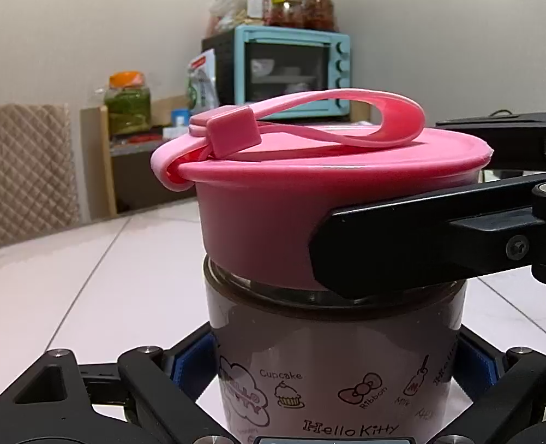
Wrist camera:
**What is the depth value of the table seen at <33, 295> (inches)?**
13.0 in

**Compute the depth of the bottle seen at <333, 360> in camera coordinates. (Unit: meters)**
0.091 m

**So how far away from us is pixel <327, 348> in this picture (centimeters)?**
9.0 cm

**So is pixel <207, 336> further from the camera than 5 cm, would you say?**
yes

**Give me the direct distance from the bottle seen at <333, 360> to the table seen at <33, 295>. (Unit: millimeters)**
339 mm

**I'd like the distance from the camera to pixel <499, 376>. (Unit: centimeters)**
8.4 cm

